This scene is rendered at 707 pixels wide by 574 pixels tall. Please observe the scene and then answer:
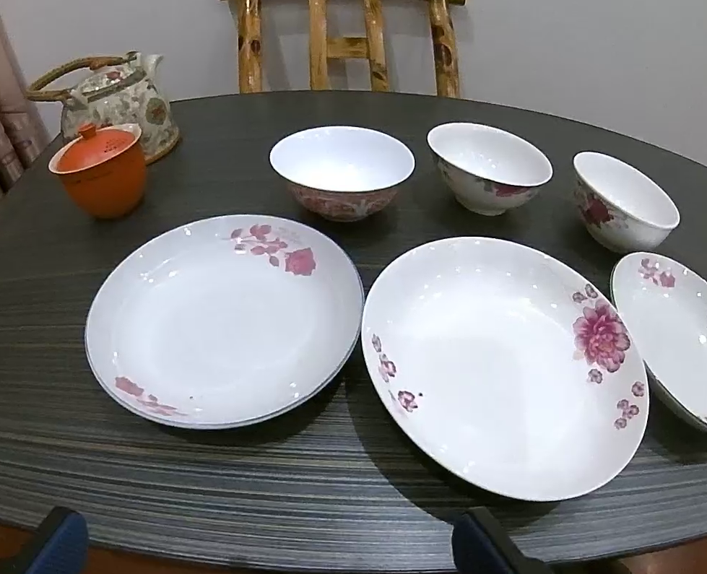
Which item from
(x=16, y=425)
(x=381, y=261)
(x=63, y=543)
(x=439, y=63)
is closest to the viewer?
(x=63, y=543)

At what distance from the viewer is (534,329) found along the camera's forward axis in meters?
0.278

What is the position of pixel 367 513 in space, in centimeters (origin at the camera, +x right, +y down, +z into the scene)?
(1.0, 10.6, 19.2)

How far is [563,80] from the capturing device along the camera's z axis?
0.715 m

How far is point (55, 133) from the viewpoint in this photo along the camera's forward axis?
792mm

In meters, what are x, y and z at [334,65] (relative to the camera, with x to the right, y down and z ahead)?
(-0.016, -0.382, 0.695)

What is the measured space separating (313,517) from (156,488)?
8.2 centimetres

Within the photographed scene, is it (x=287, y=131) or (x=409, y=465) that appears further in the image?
(x=287, y=131)

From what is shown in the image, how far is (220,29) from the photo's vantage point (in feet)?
2.172

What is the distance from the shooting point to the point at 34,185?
1.404 ft

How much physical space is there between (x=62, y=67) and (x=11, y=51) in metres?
0.438

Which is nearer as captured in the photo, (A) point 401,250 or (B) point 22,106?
(A) point 401,250

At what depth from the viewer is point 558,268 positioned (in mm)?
286

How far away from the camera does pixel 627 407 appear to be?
0.217 meters

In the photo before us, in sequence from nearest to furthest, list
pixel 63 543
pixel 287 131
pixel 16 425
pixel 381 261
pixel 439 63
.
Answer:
pixel 63 543 → pixel 16 425 → pixel 381 261 → pixel 287 131 → pixel 439 63

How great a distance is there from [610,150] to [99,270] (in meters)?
0.680

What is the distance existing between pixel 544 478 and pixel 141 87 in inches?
19.03

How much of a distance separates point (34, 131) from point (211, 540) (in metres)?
0.959

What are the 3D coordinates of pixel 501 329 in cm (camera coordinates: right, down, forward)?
(9.6, 2.4, 27.7)

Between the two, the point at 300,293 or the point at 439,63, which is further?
the point at 439,63

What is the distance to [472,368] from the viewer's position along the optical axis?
0.836 feet

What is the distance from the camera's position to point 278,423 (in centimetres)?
22.5

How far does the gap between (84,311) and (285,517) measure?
209 millimetres
